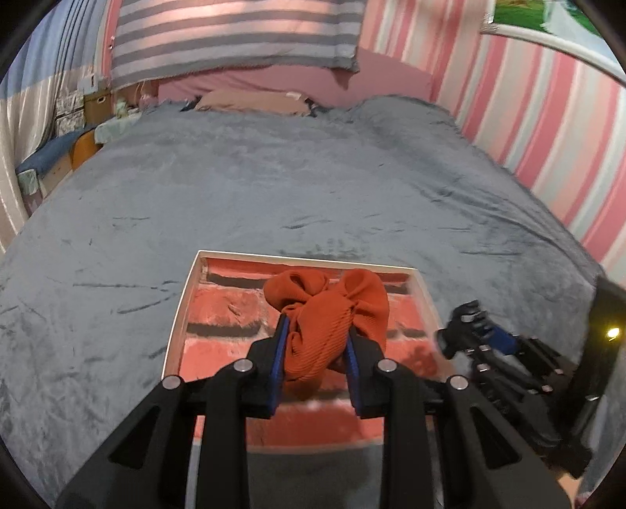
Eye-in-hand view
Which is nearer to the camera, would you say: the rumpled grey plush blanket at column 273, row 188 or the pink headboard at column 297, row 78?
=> The rumpled grey plush blanket.
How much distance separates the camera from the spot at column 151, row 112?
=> 93.6 cm, roughly.
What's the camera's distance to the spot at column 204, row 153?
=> It's about 61.6 cm away.
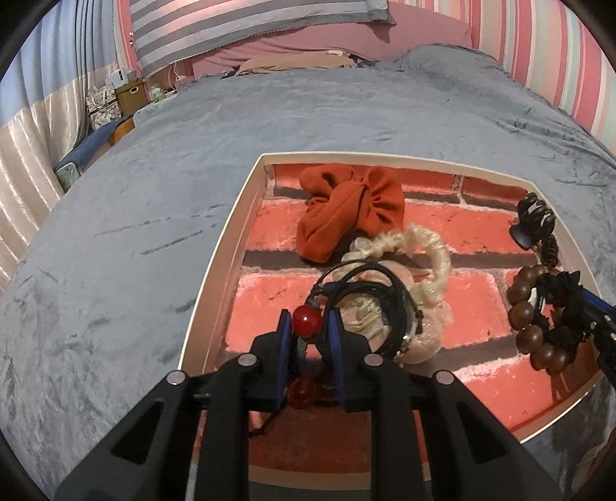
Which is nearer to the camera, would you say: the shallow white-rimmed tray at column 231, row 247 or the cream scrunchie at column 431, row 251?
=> The cream scrunchie.
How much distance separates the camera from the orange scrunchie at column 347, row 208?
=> 13.4 cm, roughly.
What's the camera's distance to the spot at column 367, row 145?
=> It's about 28.7 cm away.
